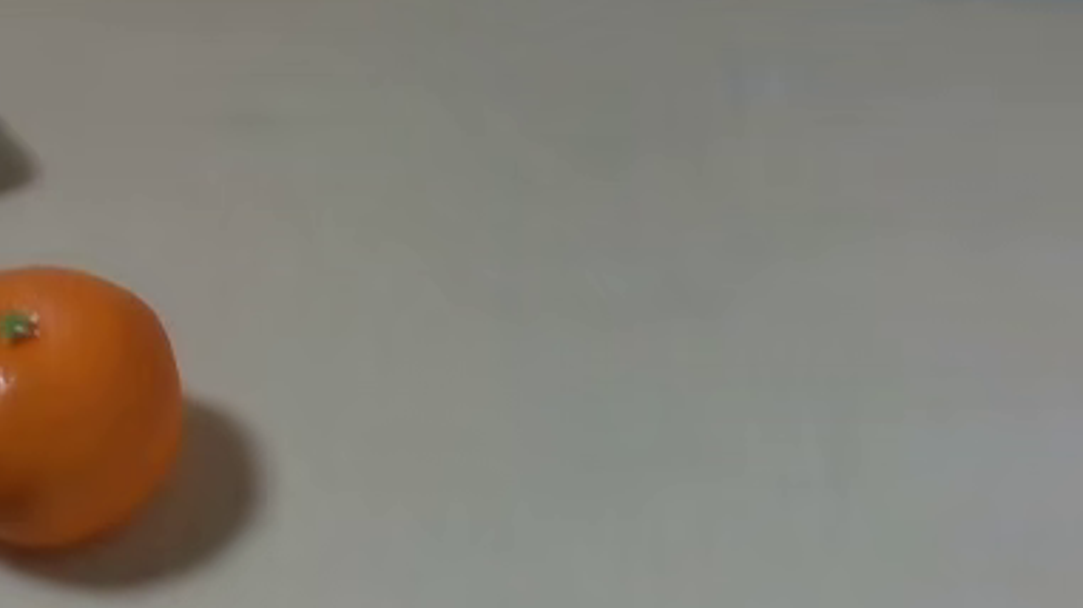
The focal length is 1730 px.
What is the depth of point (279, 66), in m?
0.62
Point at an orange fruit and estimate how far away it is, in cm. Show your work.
Position in the image: (32, 404)
Edge pixels: (31, 268), (31, 546)
Size in pixels = 546 - 268 = 278 px
True size ≈ 7.3 cm
Distance from the camera = focal length · true size / size in pixels = 1730 · 7.3 / 278 = 45.4 cm
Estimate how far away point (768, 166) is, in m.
0.60
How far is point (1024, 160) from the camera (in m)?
0.62
